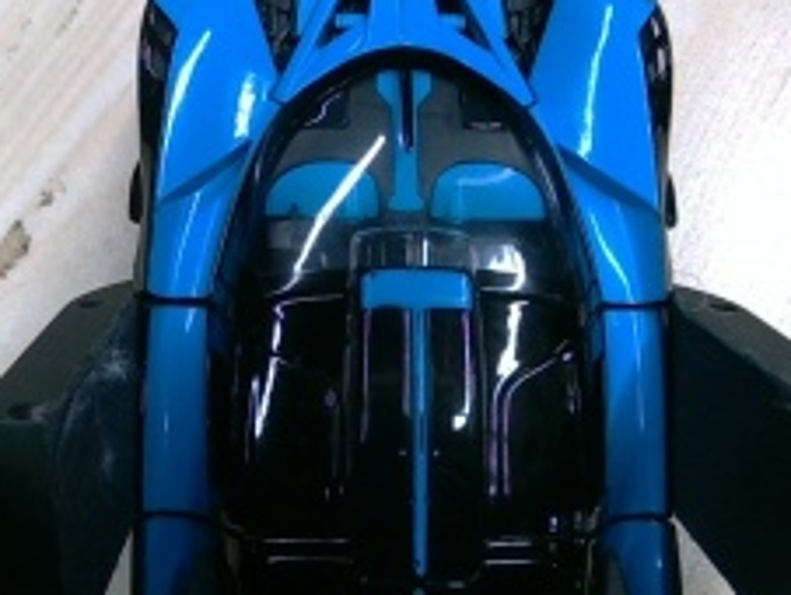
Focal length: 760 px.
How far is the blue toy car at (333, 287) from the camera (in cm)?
8.3
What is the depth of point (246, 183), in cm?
8.5
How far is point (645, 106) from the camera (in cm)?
8.6
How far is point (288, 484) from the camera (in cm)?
7.7
